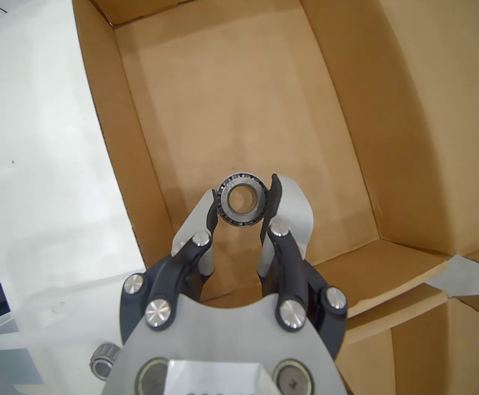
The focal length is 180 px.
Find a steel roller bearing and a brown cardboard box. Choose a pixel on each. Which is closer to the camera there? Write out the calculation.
Steel roller bearing: at (248, 216), depth: about 12.6 cm
Brown cardboard box: at (356, 100), depth: about 15.4 cm
Depths: 12.6 < 15.4
Closer to the camera: steel roller bearing
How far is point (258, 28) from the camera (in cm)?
17.3
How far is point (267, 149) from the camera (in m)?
0.175
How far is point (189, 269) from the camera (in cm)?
7.7
